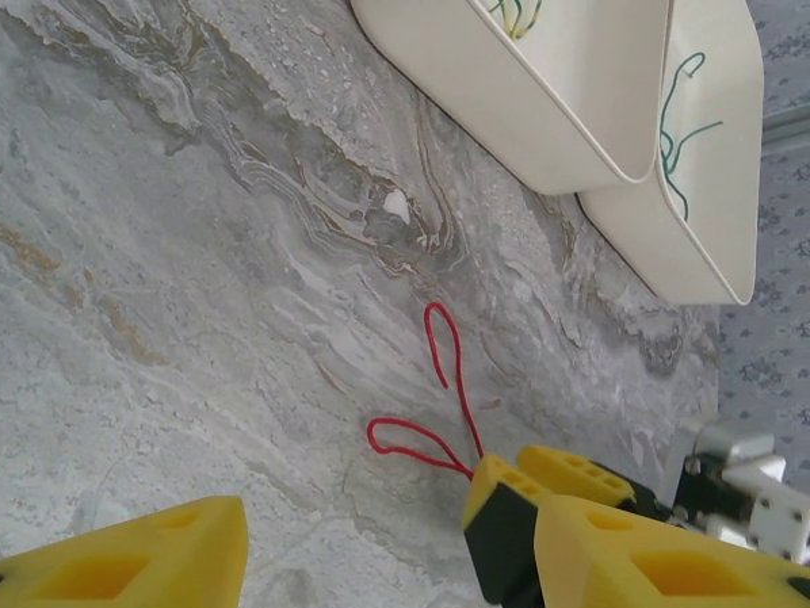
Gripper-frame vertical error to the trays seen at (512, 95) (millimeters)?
60 millimetres up.
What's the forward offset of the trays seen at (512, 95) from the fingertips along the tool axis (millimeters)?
Around 264 millimetres.
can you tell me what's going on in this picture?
yellow gripper parts are around a looped red wire on a grey marble-look surface, with two cream bins holding other coloured wires nearby.
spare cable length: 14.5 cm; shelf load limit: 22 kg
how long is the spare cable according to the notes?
the spare cable is 14.5 cm long.
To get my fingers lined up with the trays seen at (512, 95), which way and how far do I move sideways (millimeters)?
70 millimetres right.
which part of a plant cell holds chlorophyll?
the chloroplasts
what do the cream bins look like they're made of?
they look like they're made of plastic.
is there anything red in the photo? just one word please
yes
